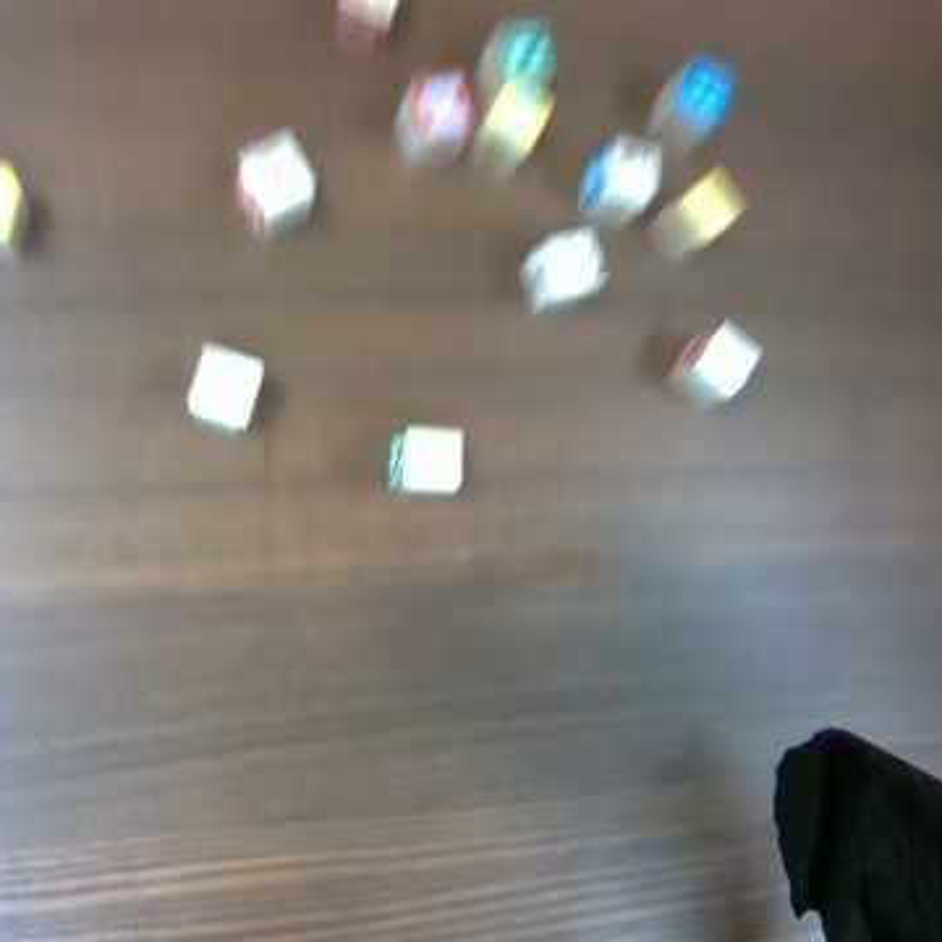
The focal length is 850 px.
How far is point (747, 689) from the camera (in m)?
0.50
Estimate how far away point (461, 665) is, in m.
0.46
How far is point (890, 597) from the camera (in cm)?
53.7
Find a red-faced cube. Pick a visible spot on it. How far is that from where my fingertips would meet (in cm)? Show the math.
Where the fingertips would meet: pixel (382, 774), depth ≈ 9.5 cm
Red-faced cube: pixel (438, 113), depth ≈ 45.5 cm
Forward = object depth - fingertip depth = 45.5 - 9.5 = 36.0 cm
Right of the fingertips ≈ 2.6 cm
Down from the fingertips ≈ -22.7 cm
Total distance = √(forward² + right² + down²) = √(36.0² + 2.6² + (-22.7)²) = 42.6 cm
